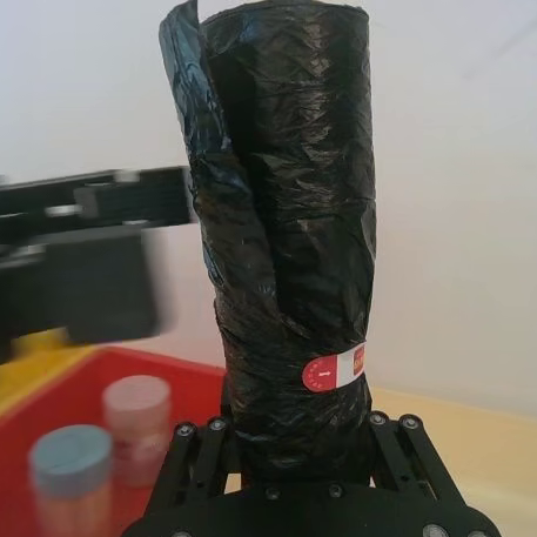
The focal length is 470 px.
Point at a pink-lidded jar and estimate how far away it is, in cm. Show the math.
Pixel: (138, 400)
Endpoints: (136, 376), (139, 487)
Size in pixels = √((139 - 136)² + (487 - 376)²) = 111 px
True size ≈ 8.9 cm
Distance from the camera = focal length · true size / size in pixels = 470 · 8.9 / 111 = 37.7 cm
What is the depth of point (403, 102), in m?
0.404
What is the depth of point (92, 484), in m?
0.294
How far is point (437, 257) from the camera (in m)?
0.432
